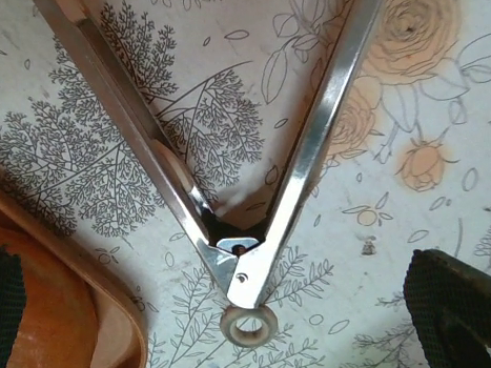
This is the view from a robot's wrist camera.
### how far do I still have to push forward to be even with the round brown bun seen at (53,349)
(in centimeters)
2.6 cm.

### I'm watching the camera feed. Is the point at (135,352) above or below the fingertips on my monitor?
Below.

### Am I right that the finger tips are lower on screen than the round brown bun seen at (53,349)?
No.

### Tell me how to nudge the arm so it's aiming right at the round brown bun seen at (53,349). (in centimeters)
5.9 cm left, 6.5 cm down.

